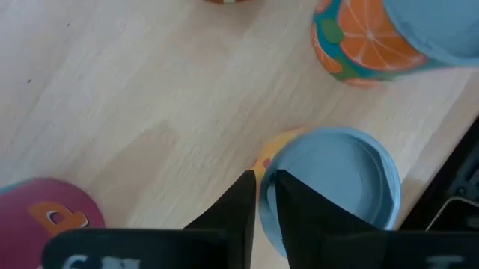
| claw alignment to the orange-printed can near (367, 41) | right: 4.0 cm, up: 5.9 cm |
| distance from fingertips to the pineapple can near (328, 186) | 3.2 cm |
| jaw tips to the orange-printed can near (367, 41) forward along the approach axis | 0.6 cm |
